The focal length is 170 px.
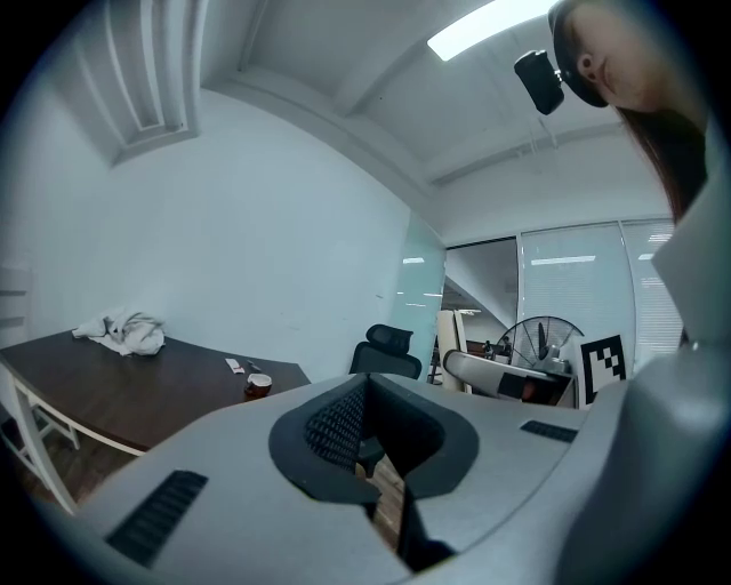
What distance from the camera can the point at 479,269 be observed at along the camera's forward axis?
3.393 m

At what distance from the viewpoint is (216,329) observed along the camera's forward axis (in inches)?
35.30

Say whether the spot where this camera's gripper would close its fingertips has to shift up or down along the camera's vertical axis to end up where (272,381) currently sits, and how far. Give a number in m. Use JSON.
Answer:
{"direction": "down", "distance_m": 0.428}

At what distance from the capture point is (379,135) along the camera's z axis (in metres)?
2.104

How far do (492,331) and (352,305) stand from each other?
3802 millimetres

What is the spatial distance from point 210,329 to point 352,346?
1121 millimetres

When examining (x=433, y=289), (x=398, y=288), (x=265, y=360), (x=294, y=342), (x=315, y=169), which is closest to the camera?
(x=265, y=360)

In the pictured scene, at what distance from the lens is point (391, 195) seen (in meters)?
1.954

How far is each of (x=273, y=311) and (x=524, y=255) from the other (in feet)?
8.849

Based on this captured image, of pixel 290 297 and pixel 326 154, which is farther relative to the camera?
pixel 326 154

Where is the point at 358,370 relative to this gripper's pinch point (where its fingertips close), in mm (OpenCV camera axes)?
(-89, 592, 1226)

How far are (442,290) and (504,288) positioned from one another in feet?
6.149

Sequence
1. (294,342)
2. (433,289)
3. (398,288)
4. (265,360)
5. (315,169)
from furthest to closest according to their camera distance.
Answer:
(433,289), (398,288), (315,169), (294,342), (265,360)

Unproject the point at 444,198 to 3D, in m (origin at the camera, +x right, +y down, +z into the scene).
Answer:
(1.477, -1.806, 2.916)

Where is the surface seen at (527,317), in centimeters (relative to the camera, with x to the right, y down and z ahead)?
(174.0, 27.4, 148.2)

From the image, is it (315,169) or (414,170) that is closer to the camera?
(315,169)

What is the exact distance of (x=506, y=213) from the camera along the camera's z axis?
202.5 centimetres

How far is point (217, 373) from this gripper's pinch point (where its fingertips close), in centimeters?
96.6

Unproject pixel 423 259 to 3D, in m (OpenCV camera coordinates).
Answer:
(0.739, -0.431, 2.228)

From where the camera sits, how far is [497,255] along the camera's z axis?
9.250ft

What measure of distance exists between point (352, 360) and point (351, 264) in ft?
2.899

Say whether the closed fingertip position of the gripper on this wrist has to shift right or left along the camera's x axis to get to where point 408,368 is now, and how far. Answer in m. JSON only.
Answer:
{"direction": "right", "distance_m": 0.267}

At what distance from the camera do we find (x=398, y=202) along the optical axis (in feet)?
6.643

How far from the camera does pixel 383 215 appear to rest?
1844 millimetres

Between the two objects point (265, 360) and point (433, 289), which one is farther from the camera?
point (433, 289)

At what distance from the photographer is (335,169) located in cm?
148.7

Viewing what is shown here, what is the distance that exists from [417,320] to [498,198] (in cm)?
234.5
